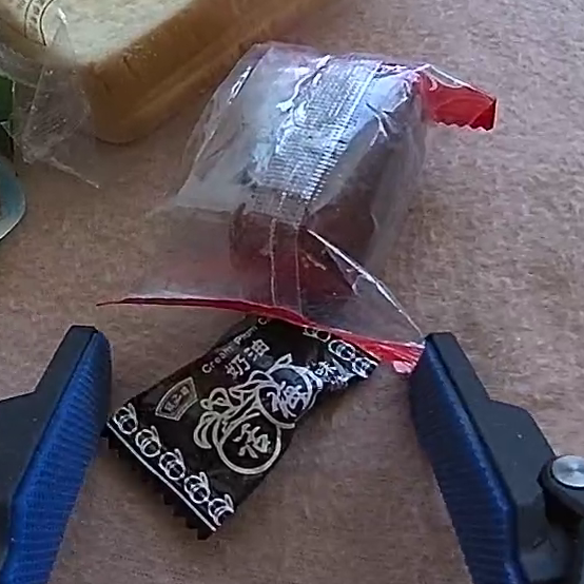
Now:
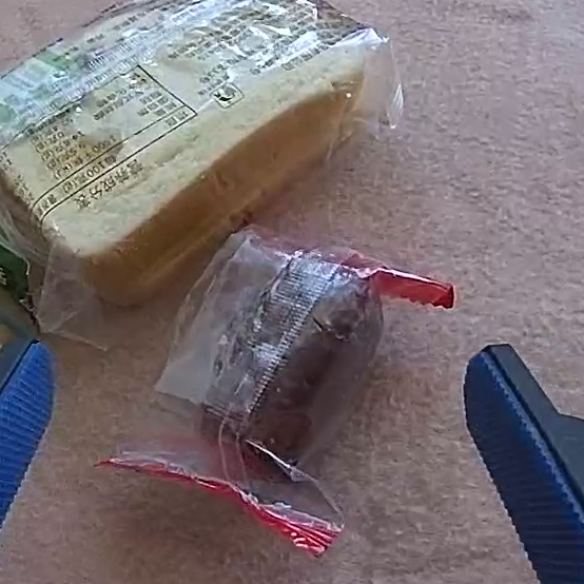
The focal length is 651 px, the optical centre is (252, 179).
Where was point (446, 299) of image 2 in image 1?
[486, 118]
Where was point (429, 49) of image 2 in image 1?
out of view
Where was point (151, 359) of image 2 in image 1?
[151, 197]
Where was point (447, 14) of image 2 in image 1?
out of view
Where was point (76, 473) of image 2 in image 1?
[63, 330]
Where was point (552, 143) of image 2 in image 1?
[564, 3]
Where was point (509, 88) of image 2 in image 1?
out of view
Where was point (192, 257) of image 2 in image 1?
[196, 87]
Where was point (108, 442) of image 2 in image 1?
[101, 291]
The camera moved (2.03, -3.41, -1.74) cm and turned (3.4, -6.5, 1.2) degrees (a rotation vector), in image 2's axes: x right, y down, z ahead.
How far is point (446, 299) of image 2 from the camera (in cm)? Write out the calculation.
In image 1: (486, 118)
Lens distortion: too large to triangulate
Depth by eye: about 14.3 cm
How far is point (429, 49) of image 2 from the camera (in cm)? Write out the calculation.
In image 1: out of view, so can't triangulate
Depth by eye: about 21.3 cm
